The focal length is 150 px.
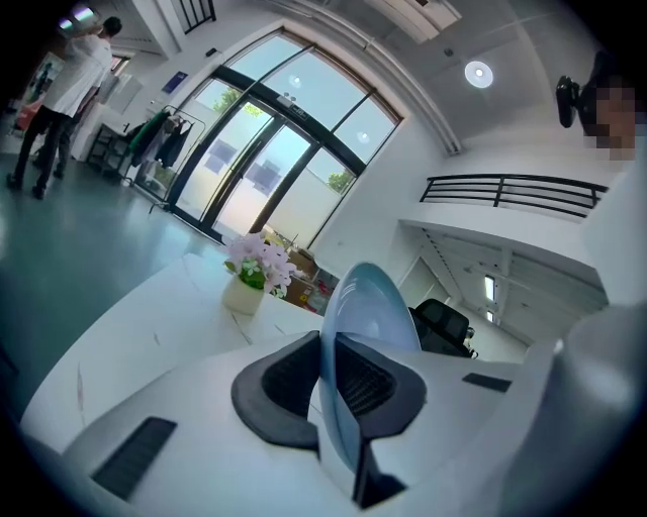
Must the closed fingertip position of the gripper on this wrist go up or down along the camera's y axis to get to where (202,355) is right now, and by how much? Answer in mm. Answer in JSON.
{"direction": "down", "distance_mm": 109}

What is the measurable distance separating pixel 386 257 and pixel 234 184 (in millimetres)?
3101

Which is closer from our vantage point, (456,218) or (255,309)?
(255,309)

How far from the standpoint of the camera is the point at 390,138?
2.41 meters

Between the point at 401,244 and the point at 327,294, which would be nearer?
the point at 327,294

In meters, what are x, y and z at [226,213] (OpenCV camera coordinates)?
(-1.576, -0.722, 2.185)

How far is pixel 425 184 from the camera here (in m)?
2.80

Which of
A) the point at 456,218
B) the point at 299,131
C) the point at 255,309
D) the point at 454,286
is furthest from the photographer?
the point at 454,286

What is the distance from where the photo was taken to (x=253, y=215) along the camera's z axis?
2.33 m

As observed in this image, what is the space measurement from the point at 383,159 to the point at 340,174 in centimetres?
88.1

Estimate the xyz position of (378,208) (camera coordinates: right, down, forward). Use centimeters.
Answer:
(100.7, -91.7, 266.6)

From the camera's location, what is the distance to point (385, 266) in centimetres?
307.2

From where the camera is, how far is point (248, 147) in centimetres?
196.1

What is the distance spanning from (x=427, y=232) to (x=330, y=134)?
2.84 meters

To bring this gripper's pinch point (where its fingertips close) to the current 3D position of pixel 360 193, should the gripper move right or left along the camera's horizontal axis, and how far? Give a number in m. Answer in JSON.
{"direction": "right", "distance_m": 0.623}

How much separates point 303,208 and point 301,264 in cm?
100.7

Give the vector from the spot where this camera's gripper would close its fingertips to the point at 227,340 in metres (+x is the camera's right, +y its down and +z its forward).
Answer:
(-0.197, 0.110, 0.140)

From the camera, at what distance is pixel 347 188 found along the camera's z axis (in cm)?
268.2

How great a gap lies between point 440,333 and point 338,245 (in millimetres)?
2069

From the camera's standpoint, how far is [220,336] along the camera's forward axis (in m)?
0.25

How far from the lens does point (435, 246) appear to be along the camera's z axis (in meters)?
3.32

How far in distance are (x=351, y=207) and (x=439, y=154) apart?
2754 mm

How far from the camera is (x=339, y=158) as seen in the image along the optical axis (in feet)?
8.10

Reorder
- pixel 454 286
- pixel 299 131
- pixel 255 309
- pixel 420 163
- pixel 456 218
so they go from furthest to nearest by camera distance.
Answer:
pixel 454 286 > pixel 420 163 > pixel 299 131 > pixel 456 218 > pixel 255 309

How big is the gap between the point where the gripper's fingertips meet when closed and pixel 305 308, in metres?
1.96

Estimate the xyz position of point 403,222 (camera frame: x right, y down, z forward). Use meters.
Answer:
(1.600, -0.711, 2.827)

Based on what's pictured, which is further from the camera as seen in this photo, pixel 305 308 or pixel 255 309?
pixel 305 308
